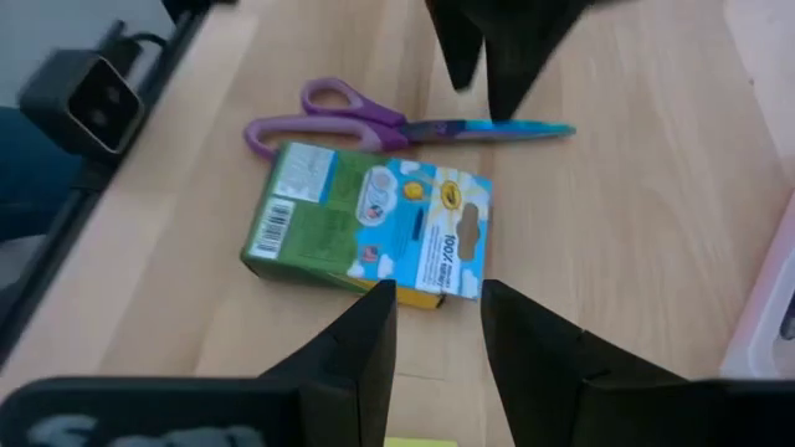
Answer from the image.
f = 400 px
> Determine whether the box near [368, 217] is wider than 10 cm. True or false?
false
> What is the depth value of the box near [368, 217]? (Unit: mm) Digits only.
202
